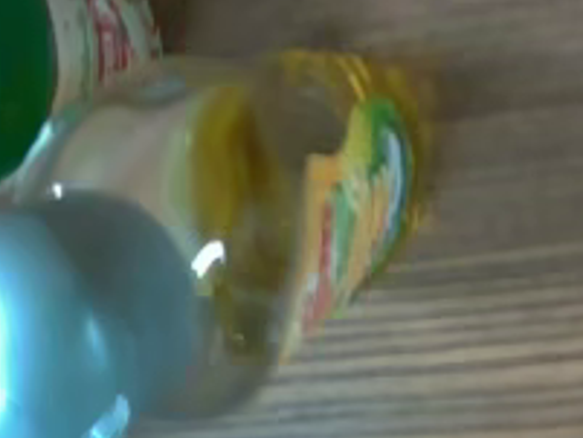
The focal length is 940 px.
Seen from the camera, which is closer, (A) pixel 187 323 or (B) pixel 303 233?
(A) pixel 187 323

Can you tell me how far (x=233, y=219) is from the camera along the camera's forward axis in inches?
5.46

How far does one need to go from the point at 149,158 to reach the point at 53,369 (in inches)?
1.55

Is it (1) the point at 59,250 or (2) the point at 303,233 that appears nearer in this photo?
(1) the point at 59,250

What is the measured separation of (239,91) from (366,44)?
0.332 feet

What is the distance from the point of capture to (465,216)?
252mm

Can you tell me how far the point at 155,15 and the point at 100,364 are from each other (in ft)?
0.59

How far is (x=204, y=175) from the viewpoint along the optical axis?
0.449 feet

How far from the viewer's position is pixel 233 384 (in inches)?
5.53

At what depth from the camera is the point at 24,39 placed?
0.20 m

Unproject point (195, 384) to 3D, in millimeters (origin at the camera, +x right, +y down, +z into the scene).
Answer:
(-13, 23, 128)

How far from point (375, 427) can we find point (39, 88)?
13.5cm

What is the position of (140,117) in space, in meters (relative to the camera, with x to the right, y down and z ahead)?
(-0.022, -0.015, 0.140)

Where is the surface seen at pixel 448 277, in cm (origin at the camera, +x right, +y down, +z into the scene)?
(4.2, 1.6, 25.6)

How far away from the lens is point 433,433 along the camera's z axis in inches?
10.42

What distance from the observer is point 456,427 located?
0.26m

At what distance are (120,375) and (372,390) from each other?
16.9 cm

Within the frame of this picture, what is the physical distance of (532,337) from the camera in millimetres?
252

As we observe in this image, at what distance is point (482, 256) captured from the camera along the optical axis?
25.2cm

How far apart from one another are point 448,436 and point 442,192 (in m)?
0.07
